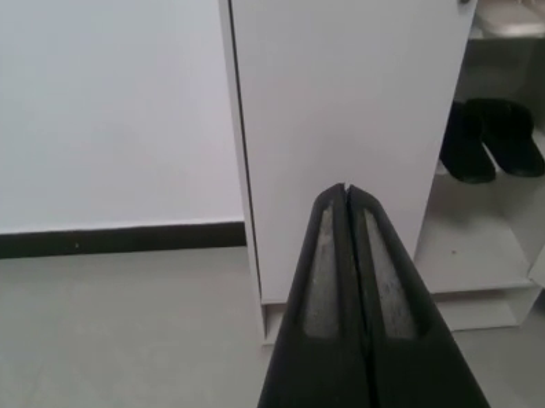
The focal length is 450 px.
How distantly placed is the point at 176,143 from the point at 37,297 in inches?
18.51

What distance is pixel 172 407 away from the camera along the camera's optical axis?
2.701 ft

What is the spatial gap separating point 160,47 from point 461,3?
498 millimetres

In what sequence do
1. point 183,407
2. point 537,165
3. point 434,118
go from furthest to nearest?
point 183,407 > point 537,165 > point 434,118

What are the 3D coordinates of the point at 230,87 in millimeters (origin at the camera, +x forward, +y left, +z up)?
(484, 43, 123)

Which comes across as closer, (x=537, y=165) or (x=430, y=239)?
(x=537, y=165)

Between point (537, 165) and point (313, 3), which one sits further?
point (537, 165)

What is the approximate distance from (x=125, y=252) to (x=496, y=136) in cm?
82.4

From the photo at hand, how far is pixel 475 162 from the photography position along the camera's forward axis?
2.275 feet

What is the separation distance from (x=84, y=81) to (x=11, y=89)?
127 mm

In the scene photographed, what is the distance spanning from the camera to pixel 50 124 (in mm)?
863

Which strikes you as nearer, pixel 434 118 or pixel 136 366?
pixel 434 118

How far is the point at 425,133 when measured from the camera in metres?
0.557

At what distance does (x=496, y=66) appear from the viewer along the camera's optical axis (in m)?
0.817

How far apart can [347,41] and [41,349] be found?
84.0 cm

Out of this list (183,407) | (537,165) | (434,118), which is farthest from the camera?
(183,407)

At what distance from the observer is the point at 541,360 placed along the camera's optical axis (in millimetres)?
837

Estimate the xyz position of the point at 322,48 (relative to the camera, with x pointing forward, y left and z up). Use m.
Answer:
(0.473, -0.054, 0.163)

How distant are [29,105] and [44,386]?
0.521m

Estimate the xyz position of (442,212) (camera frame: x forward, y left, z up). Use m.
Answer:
(0.938, -0.367, -0.017)

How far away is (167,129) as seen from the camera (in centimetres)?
87.3

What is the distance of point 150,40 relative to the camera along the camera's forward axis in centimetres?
76.5

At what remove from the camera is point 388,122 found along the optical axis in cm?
54.1
